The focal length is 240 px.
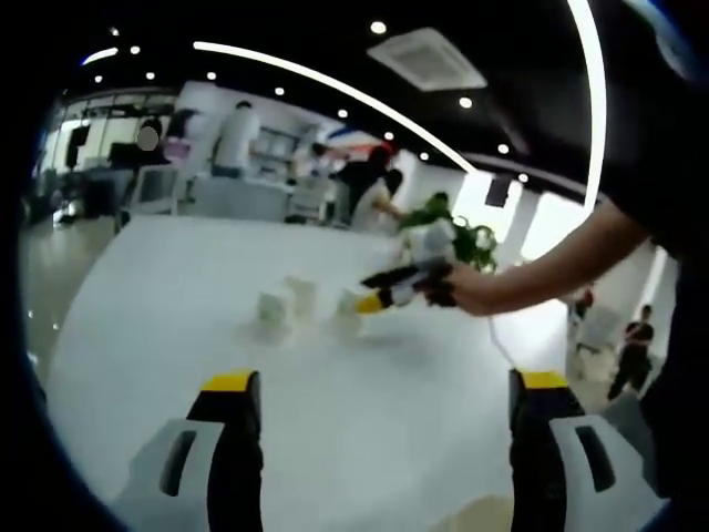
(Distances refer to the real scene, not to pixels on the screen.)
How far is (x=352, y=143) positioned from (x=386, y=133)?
110.9cm

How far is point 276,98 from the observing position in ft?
11.666

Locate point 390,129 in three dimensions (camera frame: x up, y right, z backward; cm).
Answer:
(373.2, 30.4, -534.1)

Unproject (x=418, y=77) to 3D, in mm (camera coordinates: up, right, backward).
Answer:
(2161, 435, -1919)

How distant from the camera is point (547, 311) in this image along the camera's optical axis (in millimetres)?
1073

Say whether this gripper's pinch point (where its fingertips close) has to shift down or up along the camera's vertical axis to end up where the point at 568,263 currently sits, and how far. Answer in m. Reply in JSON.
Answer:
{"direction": "up", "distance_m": 0.064}

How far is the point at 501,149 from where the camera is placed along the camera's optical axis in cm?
372.4

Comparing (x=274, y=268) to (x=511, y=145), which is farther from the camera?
(x=511, y=145)

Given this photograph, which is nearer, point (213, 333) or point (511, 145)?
point (213, 333)

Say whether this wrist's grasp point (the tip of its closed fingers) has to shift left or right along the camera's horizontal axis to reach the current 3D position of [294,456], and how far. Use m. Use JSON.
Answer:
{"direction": "left", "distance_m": 0.082}

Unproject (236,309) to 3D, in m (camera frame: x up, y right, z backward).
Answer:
(-0.065, -0.249, -0.356)

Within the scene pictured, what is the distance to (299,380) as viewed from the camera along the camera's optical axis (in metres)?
0.275

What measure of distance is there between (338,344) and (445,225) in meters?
0.256

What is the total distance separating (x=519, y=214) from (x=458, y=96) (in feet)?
10.403

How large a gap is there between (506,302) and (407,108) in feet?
15.411

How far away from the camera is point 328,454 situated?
7.34 inches

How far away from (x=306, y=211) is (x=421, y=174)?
469.2cm

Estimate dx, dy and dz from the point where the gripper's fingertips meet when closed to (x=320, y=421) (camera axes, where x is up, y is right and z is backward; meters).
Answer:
(-0.121, -0.064, -0.102)

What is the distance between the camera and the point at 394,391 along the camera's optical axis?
31.0 centimetres

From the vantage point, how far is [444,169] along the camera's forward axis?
590.2 centimetres

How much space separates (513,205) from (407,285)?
5.685 metres

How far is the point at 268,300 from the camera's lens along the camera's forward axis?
0.305 metres

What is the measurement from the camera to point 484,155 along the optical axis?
176.72 inches

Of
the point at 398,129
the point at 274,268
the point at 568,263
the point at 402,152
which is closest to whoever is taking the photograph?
the point at 568,263

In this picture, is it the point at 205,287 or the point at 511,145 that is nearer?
the point at 205,287

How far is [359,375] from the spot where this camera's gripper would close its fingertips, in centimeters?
22.4

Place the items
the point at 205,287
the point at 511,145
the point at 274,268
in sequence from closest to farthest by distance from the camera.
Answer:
1. the point at 205,287
2. the point at 274,268
3. the point at 511,145
